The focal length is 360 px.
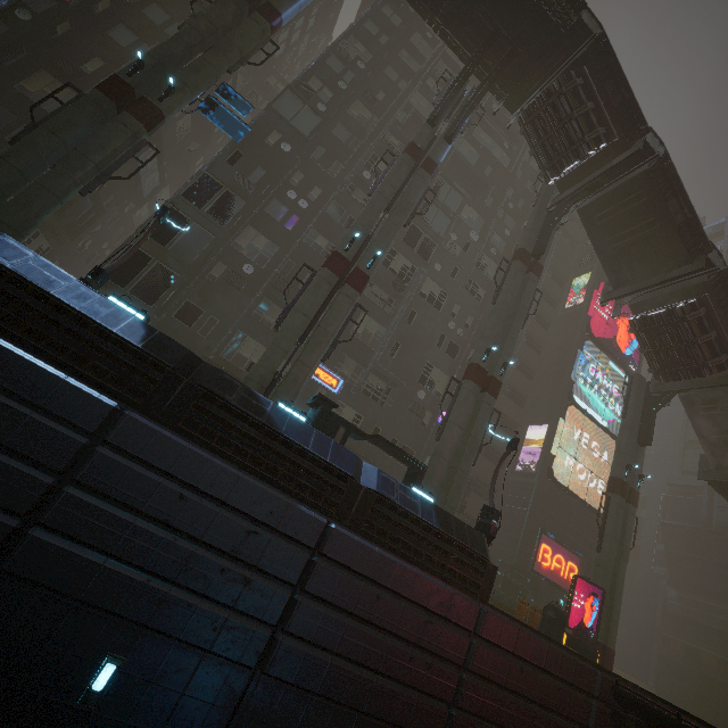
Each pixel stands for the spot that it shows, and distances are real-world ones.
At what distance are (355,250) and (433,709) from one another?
16.9 meters

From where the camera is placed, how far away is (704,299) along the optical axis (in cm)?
2058

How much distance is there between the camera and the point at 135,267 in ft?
59.4

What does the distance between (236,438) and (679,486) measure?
57.5 m

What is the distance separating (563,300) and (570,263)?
17.8 ft

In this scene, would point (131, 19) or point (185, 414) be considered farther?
point (131, 19)

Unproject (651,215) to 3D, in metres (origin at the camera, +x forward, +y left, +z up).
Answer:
(20.78, -16.40, 8.47)

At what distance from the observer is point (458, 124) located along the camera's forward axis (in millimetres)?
21344

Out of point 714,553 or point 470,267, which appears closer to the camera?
point 470,267

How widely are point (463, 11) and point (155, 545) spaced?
2858 centimetres

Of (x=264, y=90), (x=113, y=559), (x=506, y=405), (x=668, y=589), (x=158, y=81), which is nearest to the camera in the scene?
(x=113, y=559)

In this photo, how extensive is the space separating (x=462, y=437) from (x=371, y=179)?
20.5 metres

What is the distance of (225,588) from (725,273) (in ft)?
91.4

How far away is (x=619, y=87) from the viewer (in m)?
19.2

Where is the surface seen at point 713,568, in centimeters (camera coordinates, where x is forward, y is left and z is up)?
(3953, -3799, -2217)

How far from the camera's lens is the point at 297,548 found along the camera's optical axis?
9586mm

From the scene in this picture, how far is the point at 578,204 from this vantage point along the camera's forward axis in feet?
78.0

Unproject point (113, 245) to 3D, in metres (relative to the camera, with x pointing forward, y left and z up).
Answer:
(31.64, 21.80, 10.33)

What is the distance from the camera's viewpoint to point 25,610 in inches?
287

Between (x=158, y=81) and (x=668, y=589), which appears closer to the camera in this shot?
(x=158, y=81)

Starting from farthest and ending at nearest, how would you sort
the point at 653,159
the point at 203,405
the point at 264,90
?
the point at 264,90 > the point at 653,159 > the point at 203,405

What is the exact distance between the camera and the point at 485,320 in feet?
94.1

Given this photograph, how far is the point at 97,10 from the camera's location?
67.8ft
